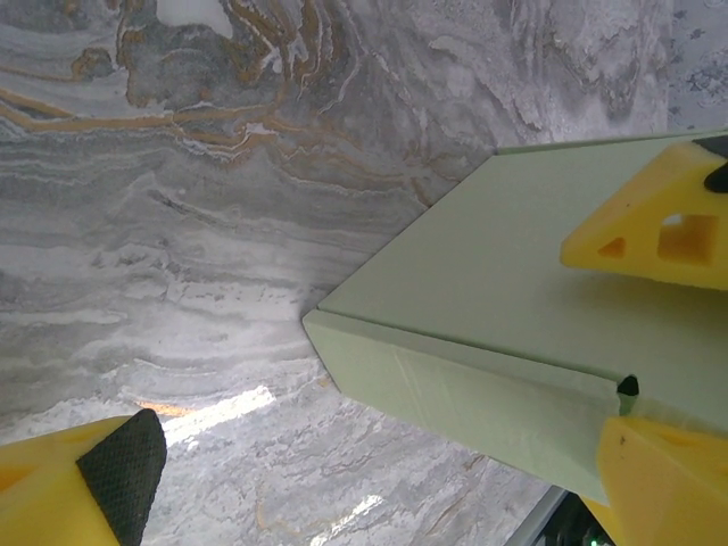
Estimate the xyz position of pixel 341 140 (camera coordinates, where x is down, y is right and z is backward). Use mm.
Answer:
(-49, -10, -164)

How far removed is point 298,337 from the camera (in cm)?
15.7

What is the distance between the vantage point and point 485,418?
0.12 meters

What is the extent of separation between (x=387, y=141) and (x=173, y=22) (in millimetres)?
88

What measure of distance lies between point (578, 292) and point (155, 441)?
0.11 metres

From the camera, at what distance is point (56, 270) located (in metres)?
0.10

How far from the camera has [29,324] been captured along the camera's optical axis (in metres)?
0.10

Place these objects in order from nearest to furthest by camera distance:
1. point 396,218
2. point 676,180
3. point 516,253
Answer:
1. point 676,180
2. point 516,253
3. point 396,218

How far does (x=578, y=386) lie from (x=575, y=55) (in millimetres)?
300

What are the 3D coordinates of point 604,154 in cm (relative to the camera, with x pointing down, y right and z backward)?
(-5.1, 10.1, -19.0)

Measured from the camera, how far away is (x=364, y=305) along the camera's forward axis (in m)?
0.15

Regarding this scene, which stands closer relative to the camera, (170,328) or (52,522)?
(52,522)

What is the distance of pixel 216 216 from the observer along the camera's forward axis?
0.13m

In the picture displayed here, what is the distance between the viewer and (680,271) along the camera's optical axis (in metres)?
0.09

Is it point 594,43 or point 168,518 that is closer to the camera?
point 168,518

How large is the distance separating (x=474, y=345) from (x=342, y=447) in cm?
8.8

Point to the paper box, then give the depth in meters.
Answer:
(490,329), 0.119 meters

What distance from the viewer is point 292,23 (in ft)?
0.47
